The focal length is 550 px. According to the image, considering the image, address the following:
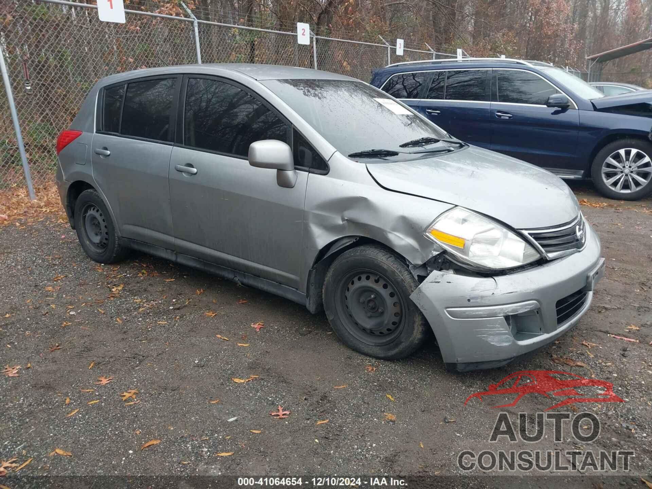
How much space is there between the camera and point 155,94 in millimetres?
4422

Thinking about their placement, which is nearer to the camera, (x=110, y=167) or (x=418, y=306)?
(x=418, y=306)

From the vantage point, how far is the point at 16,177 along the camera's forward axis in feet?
27.1

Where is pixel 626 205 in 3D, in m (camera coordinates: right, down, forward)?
(3.98, -0.51, 7.29)

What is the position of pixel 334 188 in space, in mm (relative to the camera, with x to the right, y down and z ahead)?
(51, -341, 3359)

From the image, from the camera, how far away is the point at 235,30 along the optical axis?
10.3 m

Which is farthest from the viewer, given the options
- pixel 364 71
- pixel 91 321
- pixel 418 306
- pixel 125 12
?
pixel 364 71

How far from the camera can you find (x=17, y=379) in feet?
10.8

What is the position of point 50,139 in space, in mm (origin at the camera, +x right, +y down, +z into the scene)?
(-4276, -1629, 8523)

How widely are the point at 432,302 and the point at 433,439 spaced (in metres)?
0.70

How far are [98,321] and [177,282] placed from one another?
85 centimetres

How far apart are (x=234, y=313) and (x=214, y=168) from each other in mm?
1093

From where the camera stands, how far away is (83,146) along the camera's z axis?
4906mm

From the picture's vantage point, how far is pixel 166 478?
2.44 metres

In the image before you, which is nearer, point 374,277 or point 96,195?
point 374,277

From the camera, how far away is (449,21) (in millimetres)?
18984

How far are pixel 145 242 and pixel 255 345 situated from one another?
61.8 inches

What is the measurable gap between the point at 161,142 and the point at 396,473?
10.0ft

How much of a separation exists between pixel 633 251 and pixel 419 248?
348 centimetres

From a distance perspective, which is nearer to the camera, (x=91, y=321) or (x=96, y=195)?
(x=91, y=321)

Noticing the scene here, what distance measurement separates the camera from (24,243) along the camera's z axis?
238 inches

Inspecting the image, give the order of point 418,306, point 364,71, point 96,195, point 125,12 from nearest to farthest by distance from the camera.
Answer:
point 418,306 < point 96,195 < point 125,12 < point 364,71

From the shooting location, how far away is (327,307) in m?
3.54
